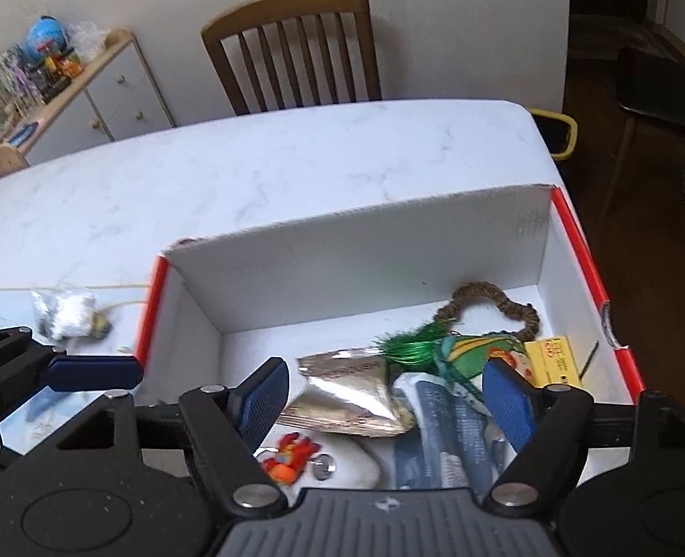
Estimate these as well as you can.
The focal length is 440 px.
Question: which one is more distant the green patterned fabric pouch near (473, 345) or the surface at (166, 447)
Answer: The green patterned fabric pouch near (473, 345) is the farther one.

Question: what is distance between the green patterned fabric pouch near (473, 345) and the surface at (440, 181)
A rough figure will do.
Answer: Just about 9 inches.

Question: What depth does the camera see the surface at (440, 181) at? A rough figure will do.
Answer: About 17 inches from the camera.

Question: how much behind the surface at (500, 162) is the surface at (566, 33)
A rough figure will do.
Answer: That's about 22 inches.

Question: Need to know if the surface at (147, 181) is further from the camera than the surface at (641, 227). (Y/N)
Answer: N.

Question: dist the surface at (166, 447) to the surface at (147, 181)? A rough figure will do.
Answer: Approximately 22 inches.

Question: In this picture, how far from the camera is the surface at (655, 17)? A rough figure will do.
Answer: 75 inches or so.

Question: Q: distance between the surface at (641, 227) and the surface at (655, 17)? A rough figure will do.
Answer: It comes to 75 inches.

